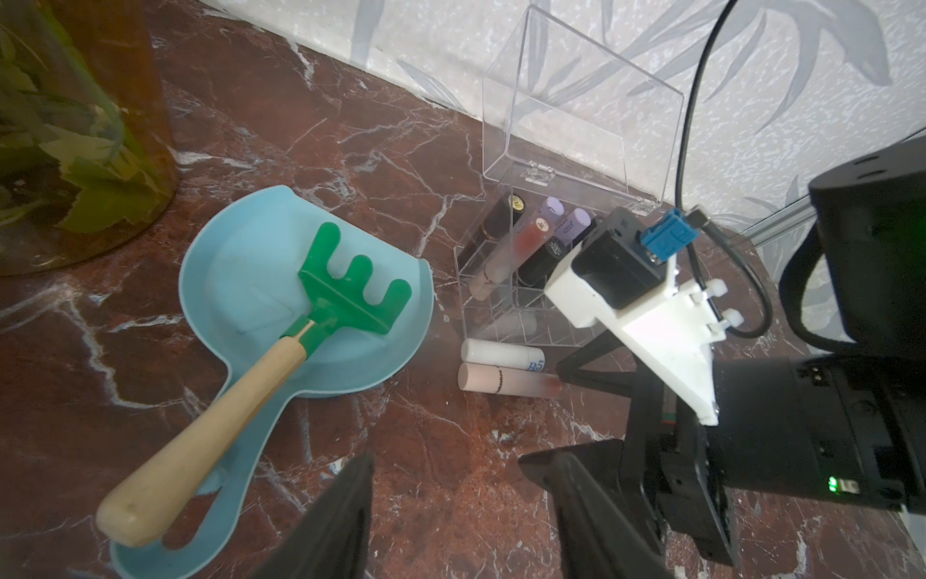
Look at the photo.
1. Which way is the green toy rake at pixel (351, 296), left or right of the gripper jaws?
Left.
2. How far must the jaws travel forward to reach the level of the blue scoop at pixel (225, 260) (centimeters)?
13.1 centimeters.
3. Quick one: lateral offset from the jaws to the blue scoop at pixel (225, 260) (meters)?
0.151 meters to the left.
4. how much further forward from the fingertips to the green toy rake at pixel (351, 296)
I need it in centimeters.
13.1 centimeters.
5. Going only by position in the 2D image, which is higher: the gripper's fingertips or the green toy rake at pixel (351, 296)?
The green toy rake at pixel (351, 296).
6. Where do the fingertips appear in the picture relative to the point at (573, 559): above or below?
Above.
